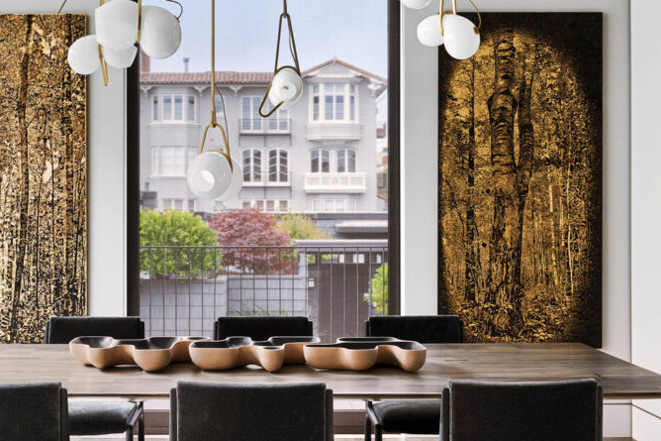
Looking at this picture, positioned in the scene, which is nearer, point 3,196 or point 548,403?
point 548,403

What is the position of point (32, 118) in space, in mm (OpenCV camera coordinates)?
(-1702, -579, 3615)

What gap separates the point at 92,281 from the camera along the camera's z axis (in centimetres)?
365

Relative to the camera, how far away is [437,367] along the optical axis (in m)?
2.23

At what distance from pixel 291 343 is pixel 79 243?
1921mm

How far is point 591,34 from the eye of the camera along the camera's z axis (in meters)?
3.69

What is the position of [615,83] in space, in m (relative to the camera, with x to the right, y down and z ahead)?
(1.66, -0.79, 3.71)

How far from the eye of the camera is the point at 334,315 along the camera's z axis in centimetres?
394

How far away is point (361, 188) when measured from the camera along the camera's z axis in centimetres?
389

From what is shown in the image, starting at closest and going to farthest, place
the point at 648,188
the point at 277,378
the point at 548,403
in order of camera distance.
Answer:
1. the point at 548,403
2. the point at 277,378
3. the point at 648,188

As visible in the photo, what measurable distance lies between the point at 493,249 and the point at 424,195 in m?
0.51

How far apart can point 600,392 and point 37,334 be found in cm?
307

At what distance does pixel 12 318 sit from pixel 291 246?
166 cm

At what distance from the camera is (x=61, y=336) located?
2777mm

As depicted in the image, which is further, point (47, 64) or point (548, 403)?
point (47, 64)

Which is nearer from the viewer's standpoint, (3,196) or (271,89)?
(271,89)

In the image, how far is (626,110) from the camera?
146 inches

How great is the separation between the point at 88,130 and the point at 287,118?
45.7 inches

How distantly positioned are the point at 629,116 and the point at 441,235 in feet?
4.26

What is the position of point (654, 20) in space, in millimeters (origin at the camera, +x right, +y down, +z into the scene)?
(1769, -1089, 3492)

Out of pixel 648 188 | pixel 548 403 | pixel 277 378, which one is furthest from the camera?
pixel 648 188

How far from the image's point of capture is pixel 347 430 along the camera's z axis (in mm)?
3666

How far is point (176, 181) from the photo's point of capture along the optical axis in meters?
3.85
